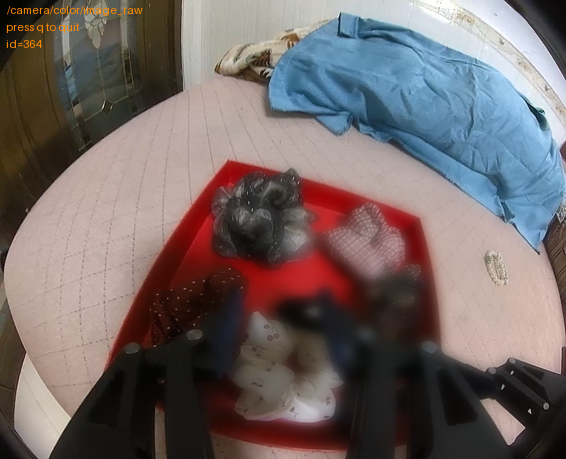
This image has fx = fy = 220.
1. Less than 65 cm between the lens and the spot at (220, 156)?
Yes
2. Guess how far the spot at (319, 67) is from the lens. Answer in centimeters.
38.4 cm
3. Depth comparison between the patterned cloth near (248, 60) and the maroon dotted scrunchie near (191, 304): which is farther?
The patterned cloth
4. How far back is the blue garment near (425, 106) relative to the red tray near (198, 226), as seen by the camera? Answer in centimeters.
14.2 cm
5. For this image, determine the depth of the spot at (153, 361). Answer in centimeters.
6.0 cm
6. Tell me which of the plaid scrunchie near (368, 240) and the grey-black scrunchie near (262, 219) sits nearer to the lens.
The grey-black scrunchie
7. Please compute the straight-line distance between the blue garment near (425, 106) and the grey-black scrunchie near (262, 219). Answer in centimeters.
47.0 cm
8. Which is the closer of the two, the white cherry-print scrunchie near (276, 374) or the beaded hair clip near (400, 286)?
The white cherry-print scrunchie
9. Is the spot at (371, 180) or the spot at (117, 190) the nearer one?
The spot at (117, 190)
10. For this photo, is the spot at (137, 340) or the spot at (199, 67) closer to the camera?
The spot at (137, 340)
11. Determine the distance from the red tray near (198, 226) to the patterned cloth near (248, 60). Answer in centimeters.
55.5 cm
